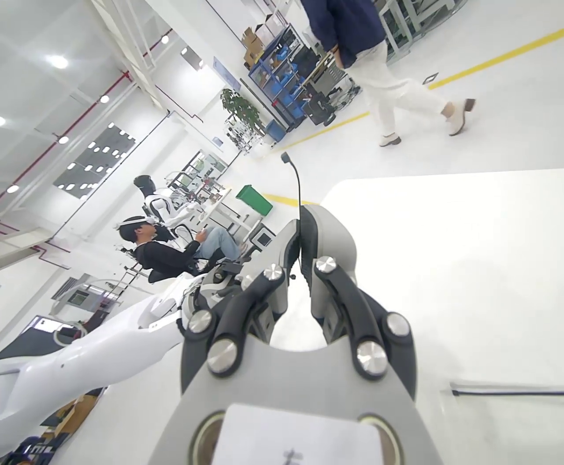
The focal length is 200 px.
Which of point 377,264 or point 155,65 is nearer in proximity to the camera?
point 377,264

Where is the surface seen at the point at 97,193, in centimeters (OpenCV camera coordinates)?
(-510.2, -61.4, 497.2)

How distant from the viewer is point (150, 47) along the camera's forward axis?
4749mm

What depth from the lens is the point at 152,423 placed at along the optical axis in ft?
5.535

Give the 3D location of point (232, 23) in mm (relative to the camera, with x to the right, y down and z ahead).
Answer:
(-1284, -3750, 3794)

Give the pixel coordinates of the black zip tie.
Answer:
[299,193]

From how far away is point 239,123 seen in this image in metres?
5.545

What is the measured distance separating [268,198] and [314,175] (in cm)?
97.4

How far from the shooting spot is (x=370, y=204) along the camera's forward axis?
0.452m

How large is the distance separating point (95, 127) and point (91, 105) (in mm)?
493

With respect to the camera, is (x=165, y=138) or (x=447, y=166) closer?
(x=447, y=166)

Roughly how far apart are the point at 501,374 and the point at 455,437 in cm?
7.0

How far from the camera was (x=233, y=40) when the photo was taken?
394.6 centimetres

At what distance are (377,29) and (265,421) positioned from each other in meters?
1.633

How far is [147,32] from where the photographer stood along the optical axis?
173.59 inches

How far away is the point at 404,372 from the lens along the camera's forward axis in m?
0.057

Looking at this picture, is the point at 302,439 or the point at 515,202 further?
the point at 515,202

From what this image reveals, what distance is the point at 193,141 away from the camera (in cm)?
605.1
